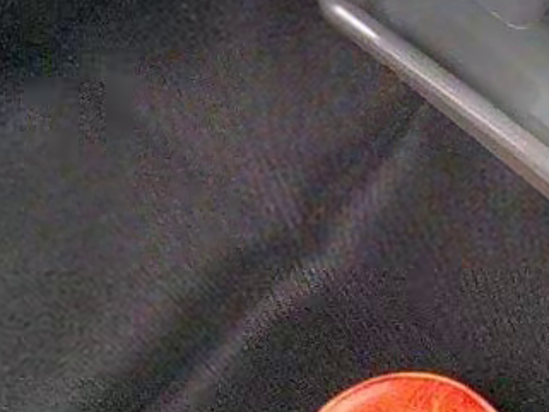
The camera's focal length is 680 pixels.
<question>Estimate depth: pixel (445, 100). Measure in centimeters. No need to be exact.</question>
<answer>I'd say 21 centimeters.</answer>
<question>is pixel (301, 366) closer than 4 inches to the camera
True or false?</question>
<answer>False</answer>
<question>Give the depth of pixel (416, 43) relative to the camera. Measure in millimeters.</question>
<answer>Pixel (416, 43) sits about 223 millimeters away.</answer>
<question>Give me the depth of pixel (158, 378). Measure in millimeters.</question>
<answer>Close to 209 millimeters.</answer>
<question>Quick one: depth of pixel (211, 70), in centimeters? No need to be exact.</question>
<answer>It's about 24 centimeters away.</answer>
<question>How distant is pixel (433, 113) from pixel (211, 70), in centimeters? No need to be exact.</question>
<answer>The distance is about 8 centimeters.</answer>
